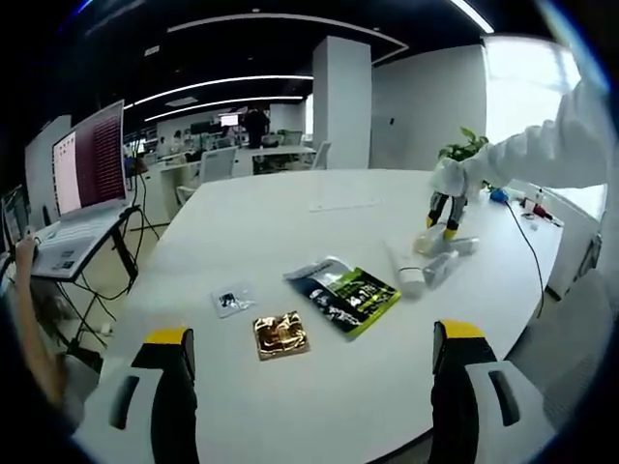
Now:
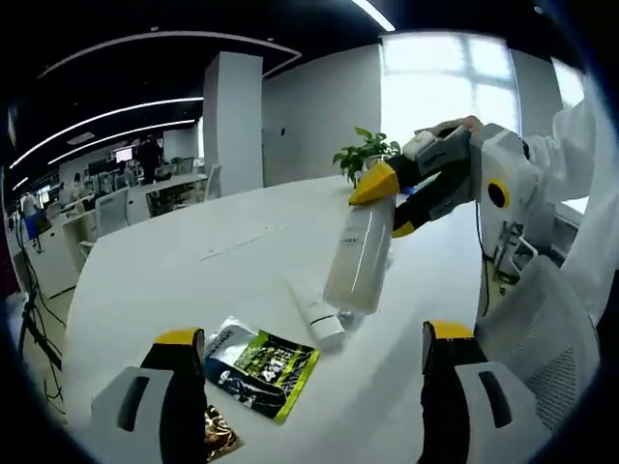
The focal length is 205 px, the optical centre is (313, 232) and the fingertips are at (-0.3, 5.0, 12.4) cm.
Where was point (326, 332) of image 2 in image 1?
[409, 278]
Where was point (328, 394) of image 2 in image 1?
[397, 328]
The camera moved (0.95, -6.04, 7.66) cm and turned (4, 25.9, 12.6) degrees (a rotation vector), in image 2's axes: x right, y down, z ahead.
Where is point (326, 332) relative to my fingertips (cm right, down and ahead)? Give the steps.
Same point in image 1: (409, 278)
Lens distortion: too large to triangulate
Estimated depth ~ 24.9 cm
Right of the camera ~ 1.7 cm
Down from the camera ~ 13.3 cm
From the fingertips = (right, down, depth) - fingertips = (1.7, 13.3, 24.9) - (-0.3, 5.0, 12.4) = (2.0, 8.3, 12.5) cm
Between the fingers? no
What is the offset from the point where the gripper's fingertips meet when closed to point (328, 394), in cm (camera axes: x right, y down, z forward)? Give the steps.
Same point in image 1: (397, 328)
Lens distortion: too large to triangulate
Estimated depth ~ 18.7 cm
Right of the camera ~ 1.8 cm
Down from the camera ~ 19.4 cm
From the fingertips = (right, down, depth) - fingertips = (1.8, 19.4, 18.7) - (-0.3, 5.0, 12.4) = (2.1, 14.4, 6.3) cm
Between the fingers? no
